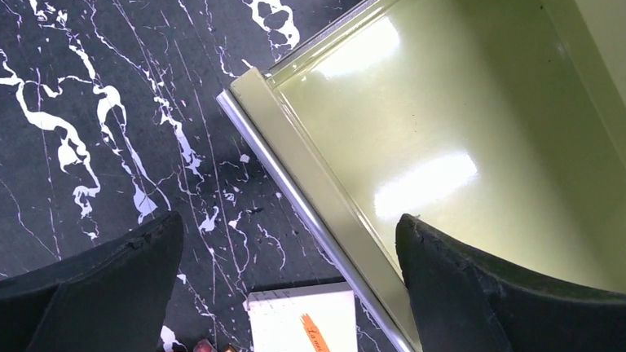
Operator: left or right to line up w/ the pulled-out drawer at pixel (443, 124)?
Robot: right
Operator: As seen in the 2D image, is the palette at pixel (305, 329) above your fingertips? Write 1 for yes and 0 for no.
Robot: 0
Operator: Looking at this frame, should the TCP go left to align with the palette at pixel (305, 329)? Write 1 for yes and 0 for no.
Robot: 0
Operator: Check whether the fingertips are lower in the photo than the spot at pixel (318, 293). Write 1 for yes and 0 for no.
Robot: 0
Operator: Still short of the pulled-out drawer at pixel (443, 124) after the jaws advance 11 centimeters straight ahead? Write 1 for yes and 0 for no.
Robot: 0
